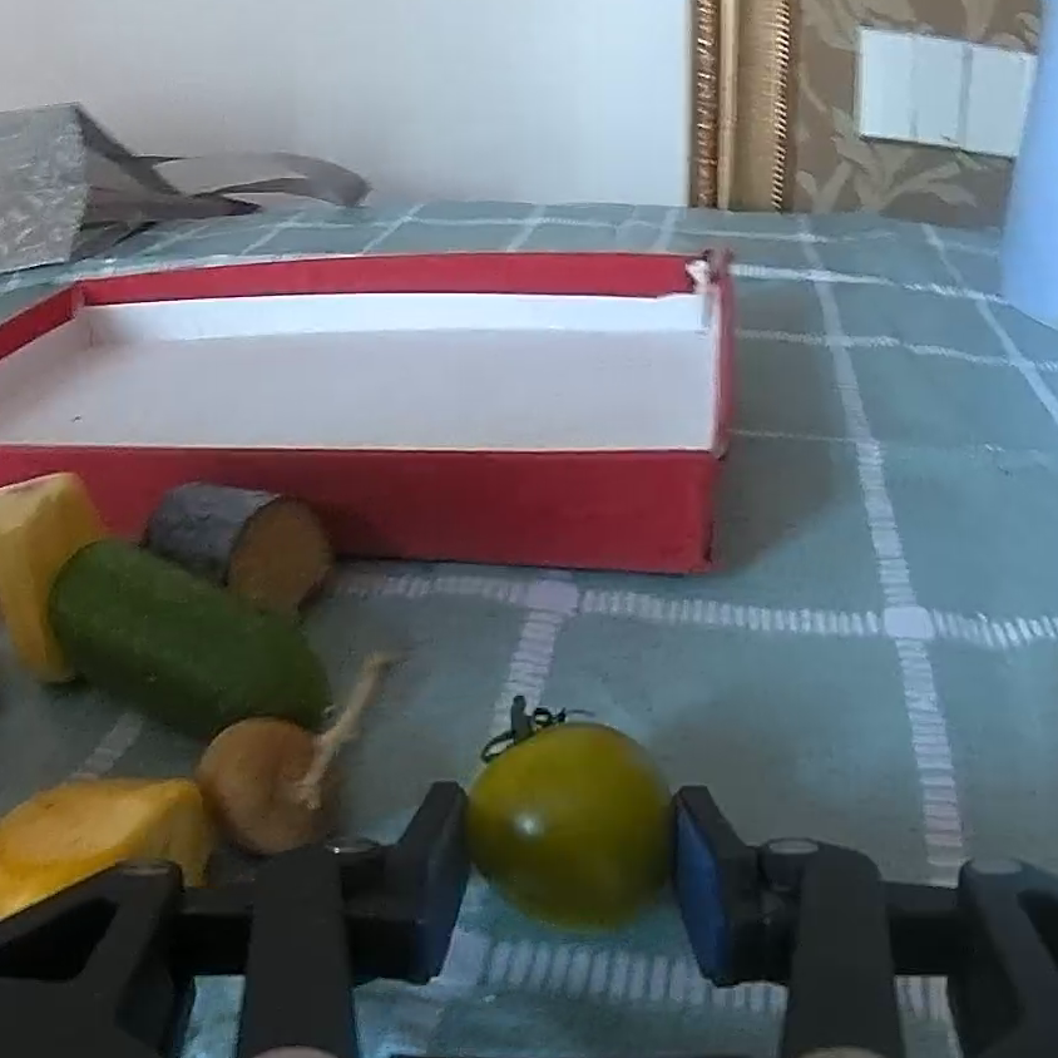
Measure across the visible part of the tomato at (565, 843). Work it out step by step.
Physical span ≈ 3.0 cm
Edge pixels: (541, 919), (603, 725)
Span in pixels = sqrt((603 - 541)^2 + (919 - 725)^2) = 204 px
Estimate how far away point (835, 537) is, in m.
0.26
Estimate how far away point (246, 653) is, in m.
0.18
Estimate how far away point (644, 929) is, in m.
0.16
